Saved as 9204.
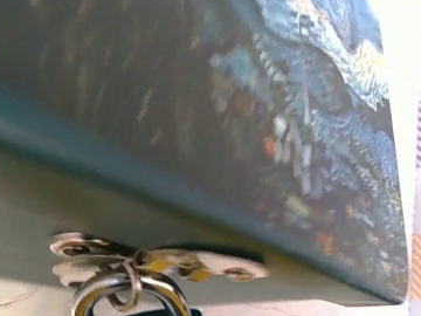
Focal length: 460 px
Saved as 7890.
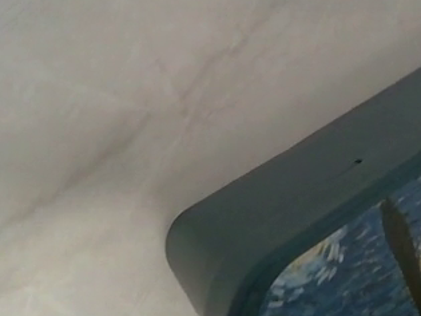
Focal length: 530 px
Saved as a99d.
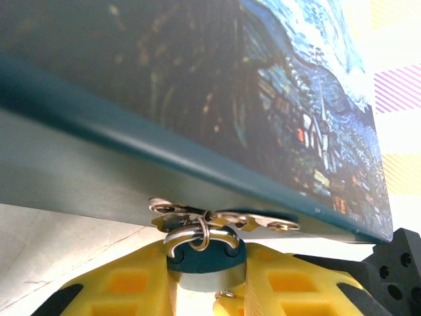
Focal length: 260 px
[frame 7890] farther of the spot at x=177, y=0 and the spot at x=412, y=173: spot at x=177, y=0
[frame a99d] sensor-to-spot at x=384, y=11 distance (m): 0.533
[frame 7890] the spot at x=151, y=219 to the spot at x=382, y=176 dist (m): 0.078
